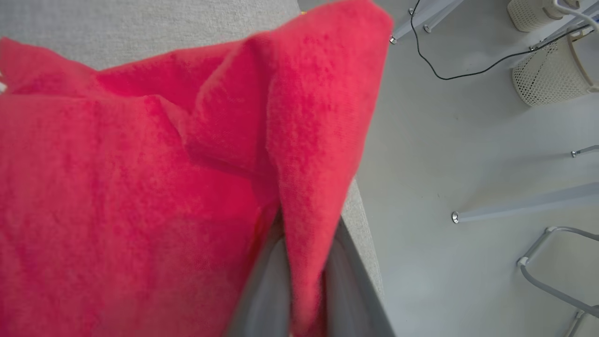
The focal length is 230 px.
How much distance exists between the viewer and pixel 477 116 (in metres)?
0.929

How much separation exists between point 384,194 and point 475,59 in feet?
2.678

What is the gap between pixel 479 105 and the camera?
94.7cm

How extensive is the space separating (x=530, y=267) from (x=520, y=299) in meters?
0.131

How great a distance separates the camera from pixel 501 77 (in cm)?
101.6

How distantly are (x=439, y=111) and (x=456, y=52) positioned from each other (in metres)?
0.329

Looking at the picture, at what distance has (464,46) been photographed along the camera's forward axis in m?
0.992

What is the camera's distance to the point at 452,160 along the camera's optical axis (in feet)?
2.747

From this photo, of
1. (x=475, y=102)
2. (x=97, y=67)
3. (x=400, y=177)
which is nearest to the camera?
(x=97, y=67)

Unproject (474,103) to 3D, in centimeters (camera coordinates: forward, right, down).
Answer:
(94.1, 73.5, -26.5)

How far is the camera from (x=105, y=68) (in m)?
0.140

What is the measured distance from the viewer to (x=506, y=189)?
0.889 m

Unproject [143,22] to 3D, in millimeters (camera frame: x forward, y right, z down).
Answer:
(158, -109, -102)

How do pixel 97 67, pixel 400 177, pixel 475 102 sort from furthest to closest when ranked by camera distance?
pixel 475 102 → pixel 400 177 → pixel 97 67

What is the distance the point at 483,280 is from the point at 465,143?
506mm

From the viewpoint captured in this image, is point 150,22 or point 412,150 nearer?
point 150,22

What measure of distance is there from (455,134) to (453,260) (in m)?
0.463

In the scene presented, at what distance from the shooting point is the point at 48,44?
128mm

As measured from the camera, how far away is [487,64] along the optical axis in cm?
100.7

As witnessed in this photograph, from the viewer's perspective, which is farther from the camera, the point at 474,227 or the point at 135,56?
the point at 474,227

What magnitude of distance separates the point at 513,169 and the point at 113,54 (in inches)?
50.59

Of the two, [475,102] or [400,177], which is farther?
[475,102]

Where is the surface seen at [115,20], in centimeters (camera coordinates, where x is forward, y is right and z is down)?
(14.9, -12.4, -9.9)
